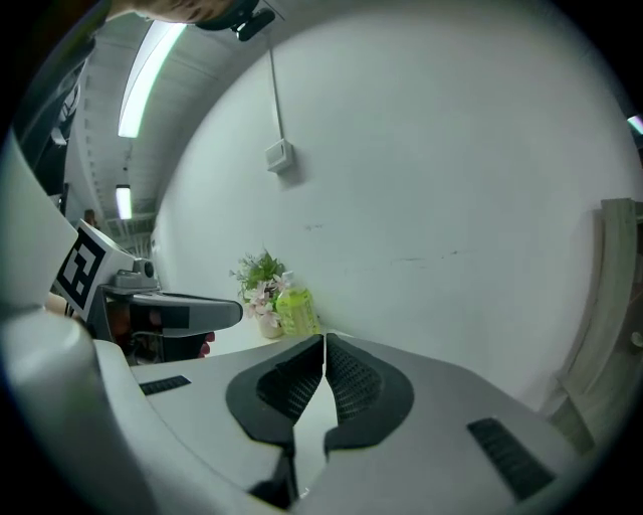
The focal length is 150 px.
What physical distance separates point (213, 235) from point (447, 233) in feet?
3.531

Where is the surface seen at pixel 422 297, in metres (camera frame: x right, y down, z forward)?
(0.260, 0.097, 0.362)

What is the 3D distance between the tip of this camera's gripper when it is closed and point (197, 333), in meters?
0.111

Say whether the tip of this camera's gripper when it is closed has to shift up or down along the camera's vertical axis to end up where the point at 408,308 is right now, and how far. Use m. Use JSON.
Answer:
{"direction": "down", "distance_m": 0.079}

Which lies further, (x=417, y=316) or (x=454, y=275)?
(x=417, y=316)

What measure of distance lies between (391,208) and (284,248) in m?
0.375

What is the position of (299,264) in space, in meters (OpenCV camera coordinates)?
(-0.089, 0.011, 0.521)

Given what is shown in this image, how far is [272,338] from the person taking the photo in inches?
17.79

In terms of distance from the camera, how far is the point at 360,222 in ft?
1.326

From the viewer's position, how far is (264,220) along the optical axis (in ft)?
1.840

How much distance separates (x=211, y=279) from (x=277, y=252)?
0.704 metres

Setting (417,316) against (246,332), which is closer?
(417,316)

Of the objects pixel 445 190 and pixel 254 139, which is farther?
pixel 254 139

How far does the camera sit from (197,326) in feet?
0.349

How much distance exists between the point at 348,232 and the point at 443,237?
0.251 meters

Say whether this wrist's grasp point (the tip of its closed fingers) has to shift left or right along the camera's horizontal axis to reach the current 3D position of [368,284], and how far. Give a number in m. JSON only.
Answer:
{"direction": "right", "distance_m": 0.130}

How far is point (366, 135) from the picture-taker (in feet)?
1.129

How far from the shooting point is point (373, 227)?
391 mm

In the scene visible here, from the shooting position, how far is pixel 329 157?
0.404m

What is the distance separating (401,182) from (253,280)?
51.2 centimetres

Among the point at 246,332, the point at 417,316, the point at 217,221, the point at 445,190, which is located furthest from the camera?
the point at 217,221

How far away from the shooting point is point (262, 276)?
46.7 centimetres

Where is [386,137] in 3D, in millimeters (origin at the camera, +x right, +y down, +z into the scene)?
(162, -331, 324)

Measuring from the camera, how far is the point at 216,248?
784 millimetres

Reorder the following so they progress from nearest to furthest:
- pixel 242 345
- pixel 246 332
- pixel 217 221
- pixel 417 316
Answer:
1. pixel 417 316
2. pixel 242 345
3. pixel 246 332
4. pixel 217 221

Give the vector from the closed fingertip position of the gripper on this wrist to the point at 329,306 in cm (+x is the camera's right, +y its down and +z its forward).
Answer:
(1.9, 9.9, 39.2)

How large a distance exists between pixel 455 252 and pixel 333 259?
335mm
